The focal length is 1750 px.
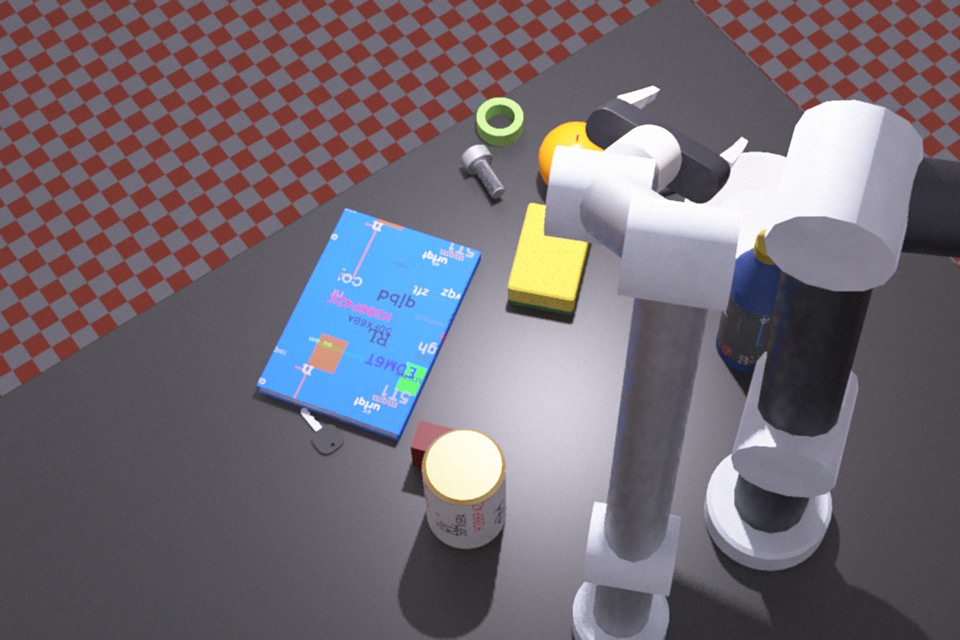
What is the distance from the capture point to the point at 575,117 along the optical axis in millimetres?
1849

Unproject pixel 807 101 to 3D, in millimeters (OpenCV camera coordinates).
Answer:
(528, -352, 2819)

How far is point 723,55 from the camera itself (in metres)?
1.886

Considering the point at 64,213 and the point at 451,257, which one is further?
the point at 64,213

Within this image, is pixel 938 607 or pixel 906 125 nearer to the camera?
pixel 906 125

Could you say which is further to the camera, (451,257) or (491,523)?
(451,257)

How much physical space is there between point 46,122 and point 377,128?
1.757 feet

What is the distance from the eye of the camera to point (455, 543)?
1602 mm

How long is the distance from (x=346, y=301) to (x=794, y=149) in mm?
667

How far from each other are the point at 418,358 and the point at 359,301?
0.087 metres

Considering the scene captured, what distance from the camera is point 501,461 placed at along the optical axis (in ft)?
5.044

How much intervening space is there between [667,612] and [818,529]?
0.160 m

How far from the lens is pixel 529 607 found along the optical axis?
1587mm

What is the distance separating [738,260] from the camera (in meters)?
1.595

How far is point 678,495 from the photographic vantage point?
5.373 ft

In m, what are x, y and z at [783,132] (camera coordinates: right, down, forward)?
(0.319, -0.197, 1.836)

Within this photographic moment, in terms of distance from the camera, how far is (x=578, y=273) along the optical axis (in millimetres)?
1720
